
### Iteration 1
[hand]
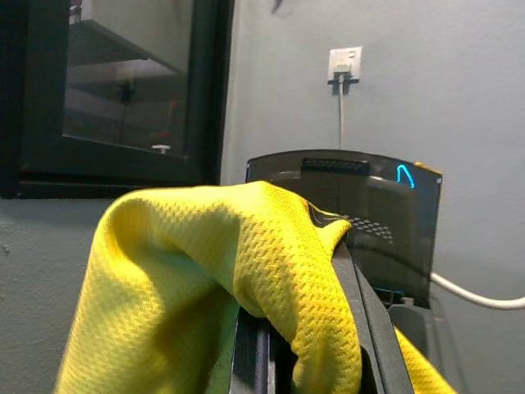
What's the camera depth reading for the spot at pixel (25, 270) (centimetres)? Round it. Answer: 48 centimetres
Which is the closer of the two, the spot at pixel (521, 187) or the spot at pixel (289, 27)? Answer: The spot at pixel (521, 187)
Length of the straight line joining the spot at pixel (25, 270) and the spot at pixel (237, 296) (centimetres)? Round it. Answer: 55 centimetres
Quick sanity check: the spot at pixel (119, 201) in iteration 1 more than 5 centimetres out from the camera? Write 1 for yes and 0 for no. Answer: 1

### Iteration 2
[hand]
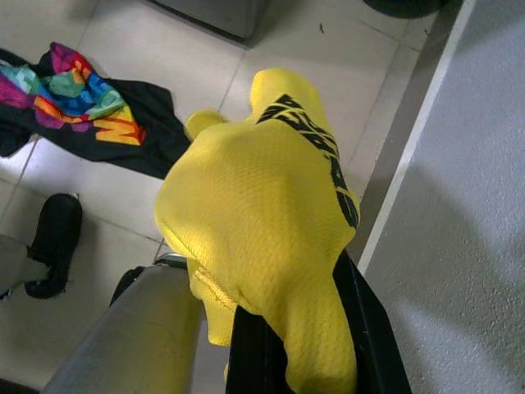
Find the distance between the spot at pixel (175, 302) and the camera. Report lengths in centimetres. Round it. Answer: 24 centimetres
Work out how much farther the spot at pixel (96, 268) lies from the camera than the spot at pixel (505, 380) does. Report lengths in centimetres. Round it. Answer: 33 centimetres
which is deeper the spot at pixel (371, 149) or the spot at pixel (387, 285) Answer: The spot at pixel (371, 149)
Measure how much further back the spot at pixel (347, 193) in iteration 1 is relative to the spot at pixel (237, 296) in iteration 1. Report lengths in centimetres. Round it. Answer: 64 centimetres
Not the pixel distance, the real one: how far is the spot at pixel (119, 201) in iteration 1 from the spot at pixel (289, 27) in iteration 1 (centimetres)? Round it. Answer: 98 centimetres
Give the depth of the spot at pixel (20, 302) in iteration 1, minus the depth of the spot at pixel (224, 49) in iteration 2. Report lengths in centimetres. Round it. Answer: -15 centimetres
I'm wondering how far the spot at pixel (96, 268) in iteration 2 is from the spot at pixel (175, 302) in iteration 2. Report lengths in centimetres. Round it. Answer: 46 centimetres
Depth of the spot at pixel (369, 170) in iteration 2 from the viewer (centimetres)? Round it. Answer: 67 centimetres
